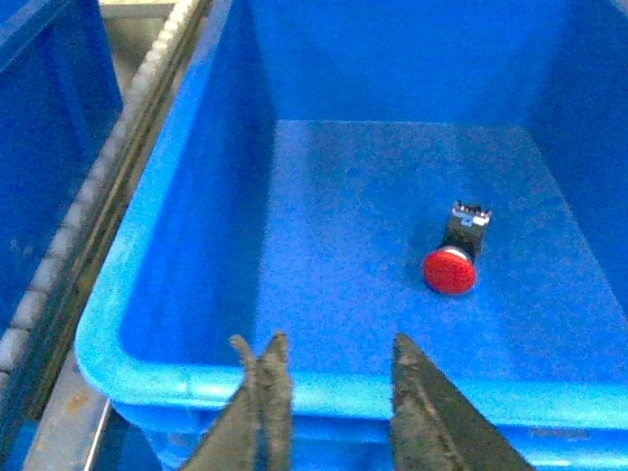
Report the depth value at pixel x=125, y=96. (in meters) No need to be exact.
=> Roughly 0.64 m.
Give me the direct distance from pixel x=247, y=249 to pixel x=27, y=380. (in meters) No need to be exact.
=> Roughly 0.19 m.
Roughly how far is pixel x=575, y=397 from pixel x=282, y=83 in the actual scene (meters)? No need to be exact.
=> Roughly 0.48 m.
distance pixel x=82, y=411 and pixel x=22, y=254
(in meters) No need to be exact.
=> Roughly 0.16 m.
